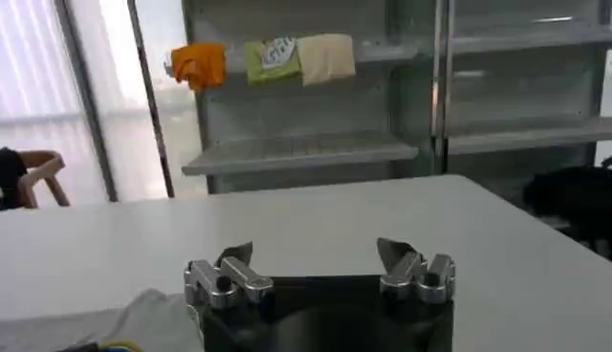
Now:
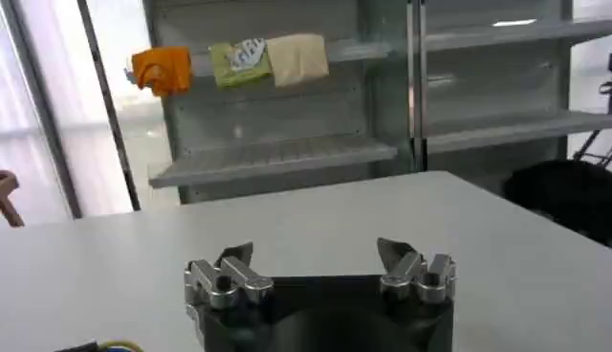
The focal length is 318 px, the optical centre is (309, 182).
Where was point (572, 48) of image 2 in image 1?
[608, 51]
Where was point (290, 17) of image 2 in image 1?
[320, 15]
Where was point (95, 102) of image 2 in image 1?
[132, 92]
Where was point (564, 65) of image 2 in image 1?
[599, 69]
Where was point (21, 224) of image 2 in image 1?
[65, 203]
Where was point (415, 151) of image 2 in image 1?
[436, 152]
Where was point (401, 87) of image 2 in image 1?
[425, 88]
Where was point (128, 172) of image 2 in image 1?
[164, 158]
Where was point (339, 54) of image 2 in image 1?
[367, 54]
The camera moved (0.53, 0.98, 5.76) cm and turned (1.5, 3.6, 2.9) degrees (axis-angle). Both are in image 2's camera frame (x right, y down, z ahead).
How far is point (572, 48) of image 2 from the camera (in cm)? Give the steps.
Same point in image 1: (608, 51)
Lens distortion: small
With the camera's turn undone = (608, 51) rotated by (-1.5, -3.6, -2.9) degrees = (563, 54)
Disparity in x = 563 - 572 = -9 px, too small to triangulate
Estimated depth: about 149.0 cm
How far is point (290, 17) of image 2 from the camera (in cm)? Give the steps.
Same point in image 1: (320, 15)
Lens distortion: small
With the camera's turn undone = (320, 15) rotated by (-1.5, -3.6, -2.9) degrees = (292, 26)
Disparity in y = 26 - 17 = 9 px, too small to triangulate
Estimated depth: about 139.9 cm
